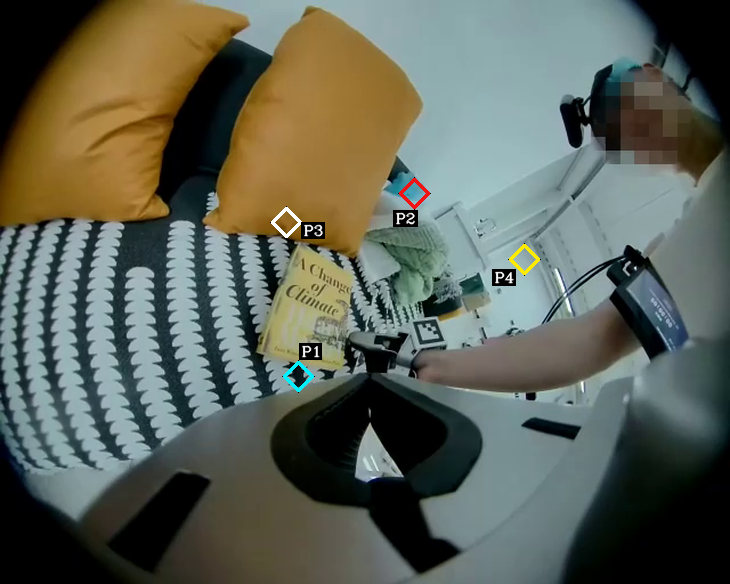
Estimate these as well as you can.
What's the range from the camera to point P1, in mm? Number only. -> 271
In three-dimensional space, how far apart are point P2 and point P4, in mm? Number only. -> 4127
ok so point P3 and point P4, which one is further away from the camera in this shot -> point P4
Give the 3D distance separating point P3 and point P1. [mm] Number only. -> 296
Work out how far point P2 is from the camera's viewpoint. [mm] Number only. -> 585
